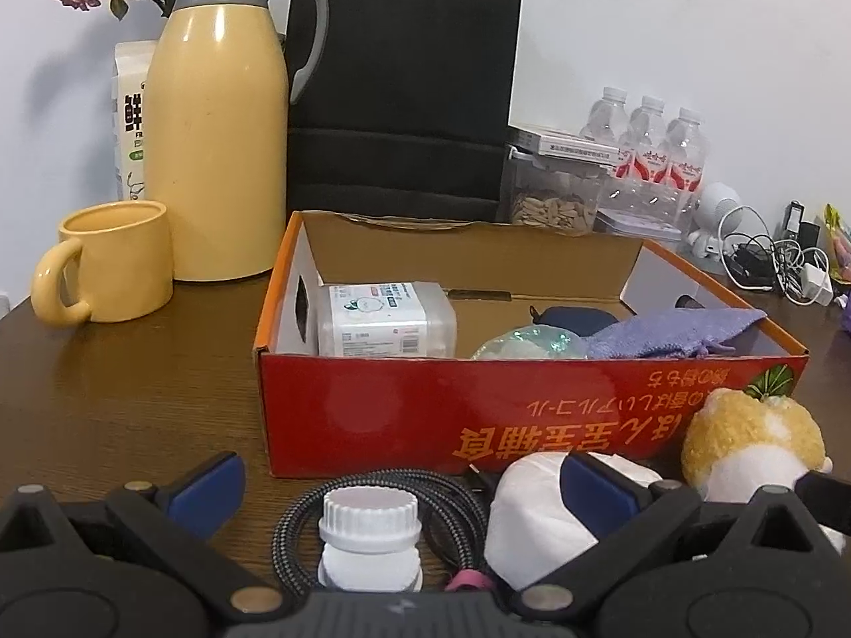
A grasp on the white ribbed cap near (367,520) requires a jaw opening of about 3.7 cm.
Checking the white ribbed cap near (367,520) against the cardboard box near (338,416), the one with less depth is the white ribbed cap.
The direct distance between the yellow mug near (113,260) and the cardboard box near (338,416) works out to 23.4 cm.
